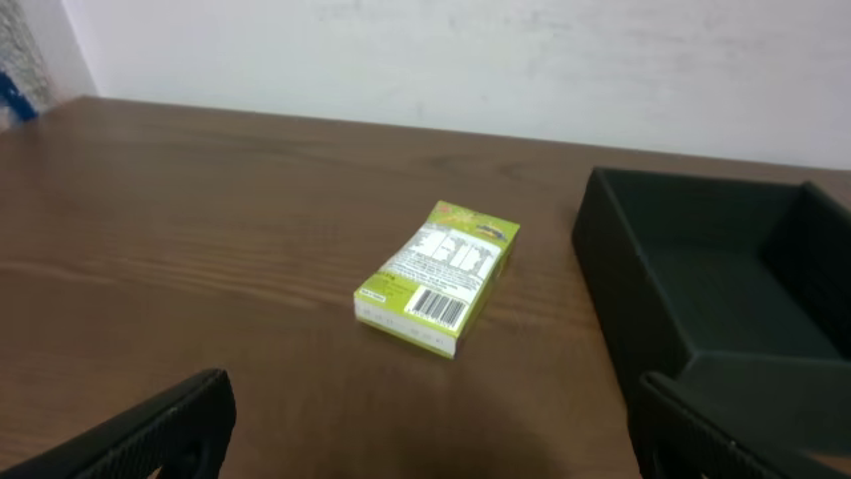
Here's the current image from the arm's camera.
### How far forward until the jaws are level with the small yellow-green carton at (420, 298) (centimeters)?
17.5cm.

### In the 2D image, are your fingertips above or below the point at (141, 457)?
Above.

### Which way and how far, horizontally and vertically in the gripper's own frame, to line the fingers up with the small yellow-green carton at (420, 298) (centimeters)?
0.4cm to the left, then 9.2cm down.

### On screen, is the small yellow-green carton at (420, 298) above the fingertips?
Yes.

